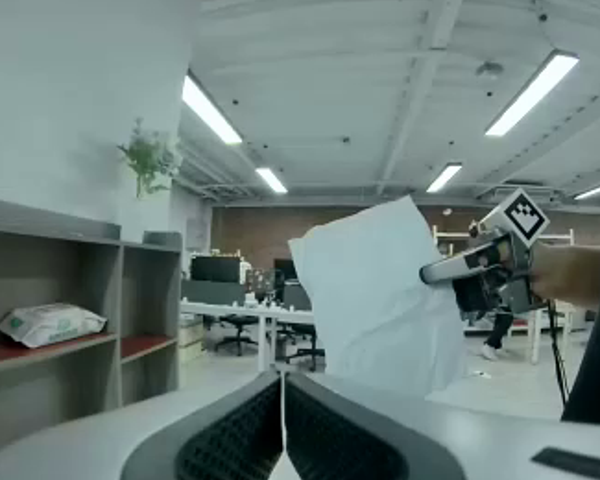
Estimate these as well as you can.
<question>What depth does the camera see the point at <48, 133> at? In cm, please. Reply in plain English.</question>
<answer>46.1 centimeters from the camera.</answer>
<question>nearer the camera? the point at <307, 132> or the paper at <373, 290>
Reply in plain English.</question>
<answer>The paper at <373, 290>, I think.</answer>
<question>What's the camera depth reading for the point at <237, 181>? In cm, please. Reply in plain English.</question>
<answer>It's 418.1 centimeters away.</answer>
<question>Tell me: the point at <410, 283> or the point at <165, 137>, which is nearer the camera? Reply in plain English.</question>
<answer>Looks like the point at <410, 283>.</answer>
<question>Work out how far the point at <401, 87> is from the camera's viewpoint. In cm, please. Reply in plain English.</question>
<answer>The camera is 236.0 centimeters from the point at <401, 87>.</answer>
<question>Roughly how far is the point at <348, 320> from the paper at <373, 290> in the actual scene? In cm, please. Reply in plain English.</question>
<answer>I'd say 5.2 centimeters.</answer>
